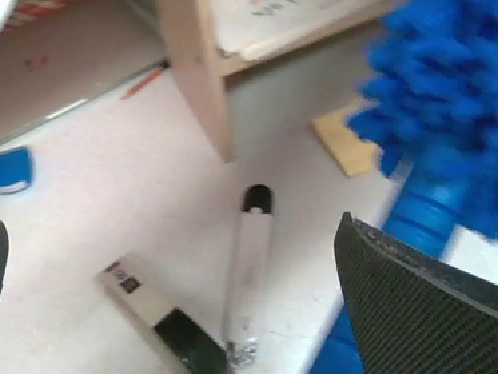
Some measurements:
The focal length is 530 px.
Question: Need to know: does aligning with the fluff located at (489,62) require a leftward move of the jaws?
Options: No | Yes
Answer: No

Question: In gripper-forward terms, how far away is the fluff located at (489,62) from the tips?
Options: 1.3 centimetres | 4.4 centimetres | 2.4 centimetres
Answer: 4.4 centimetres

